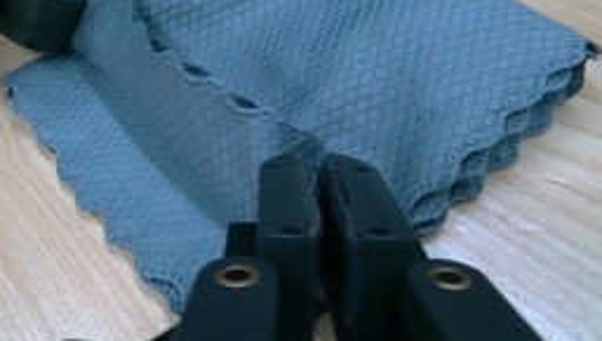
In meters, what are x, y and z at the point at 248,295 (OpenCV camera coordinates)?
(-0.007, 0.016, 0.064)

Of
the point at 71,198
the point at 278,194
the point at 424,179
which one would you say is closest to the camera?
the point at 278,194

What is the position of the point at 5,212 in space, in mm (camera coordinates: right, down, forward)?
(-79, 11, 132)

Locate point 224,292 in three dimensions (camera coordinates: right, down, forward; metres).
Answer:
(-0.010, 0.016, 0.065)

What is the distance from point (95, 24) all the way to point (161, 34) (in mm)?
18

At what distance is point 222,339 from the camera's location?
0.184 ft

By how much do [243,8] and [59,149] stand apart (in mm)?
64

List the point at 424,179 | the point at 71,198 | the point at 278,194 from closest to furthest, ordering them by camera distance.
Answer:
the point at 278,194 → the point at 424,179 → the point at 71,198

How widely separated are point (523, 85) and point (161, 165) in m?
0.08

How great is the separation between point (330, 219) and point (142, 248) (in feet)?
0.15

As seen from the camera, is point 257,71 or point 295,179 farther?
point 257,71

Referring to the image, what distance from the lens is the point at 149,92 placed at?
12.3 centimetres

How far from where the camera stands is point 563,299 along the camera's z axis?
10.9cm

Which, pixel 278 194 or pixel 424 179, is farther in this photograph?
pixel 424 179

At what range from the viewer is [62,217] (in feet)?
0.42

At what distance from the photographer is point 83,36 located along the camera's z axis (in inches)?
5.58

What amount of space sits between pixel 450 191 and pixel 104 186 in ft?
0.26

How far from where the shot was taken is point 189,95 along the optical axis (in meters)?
0.11

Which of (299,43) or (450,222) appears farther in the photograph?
(299,43)

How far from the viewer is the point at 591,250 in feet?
0.38

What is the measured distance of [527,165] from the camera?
12.5 centimetres

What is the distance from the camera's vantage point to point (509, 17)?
0.12 metres

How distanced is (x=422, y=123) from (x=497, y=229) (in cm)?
3.0
